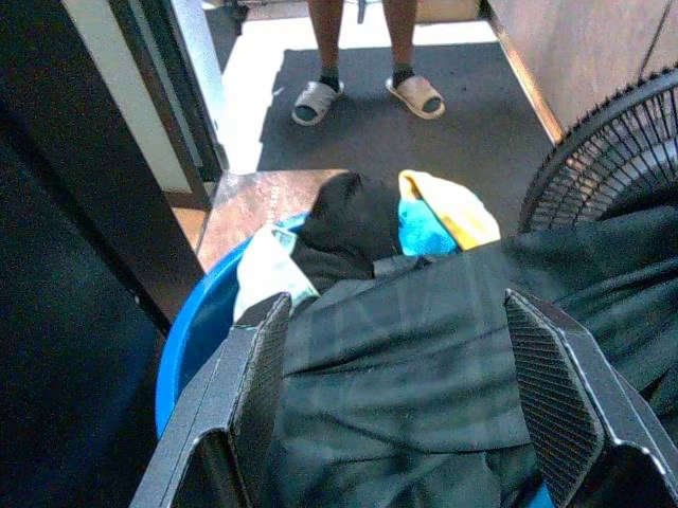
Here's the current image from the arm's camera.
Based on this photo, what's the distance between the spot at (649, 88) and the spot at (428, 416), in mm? 349 mm.
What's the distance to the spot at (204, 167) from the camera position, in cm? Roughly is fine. 119 cm.
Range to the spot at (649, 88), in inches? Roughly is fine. 15 in.
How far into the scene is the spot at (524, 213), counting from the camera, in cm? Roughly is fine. 51 cm.
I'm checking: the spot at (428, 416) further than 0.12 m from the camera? Yes.
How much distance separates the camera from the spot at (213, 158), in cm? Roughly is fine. 117 cm.
